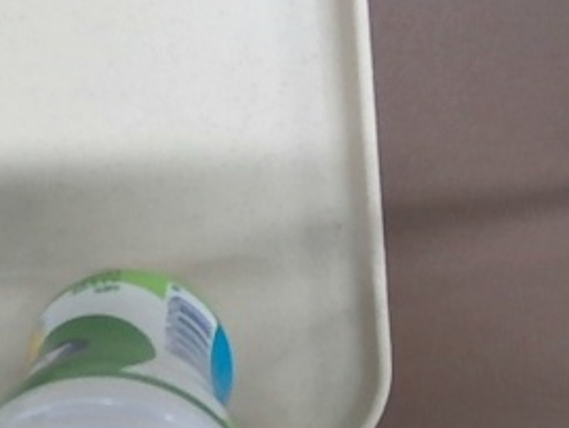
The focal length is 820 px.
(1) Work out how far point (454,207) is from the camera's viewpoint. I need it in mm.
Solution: I'd estimate 227 millimeters.
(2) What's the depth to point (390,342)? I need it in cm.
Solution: It's roughly 23.4 centimeters from the lens.
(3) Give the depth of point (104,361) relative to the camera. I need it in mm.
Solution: 146 millimeters from the camera.
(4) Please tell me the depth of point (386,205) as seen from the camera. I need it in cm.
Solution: The camera is 22.4 centimeters from point (386,205).
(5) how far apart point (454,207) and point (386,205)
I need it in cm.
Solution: About 1.8 centimeters apart.
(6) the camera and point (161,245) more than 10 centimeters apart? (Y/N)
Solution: Y
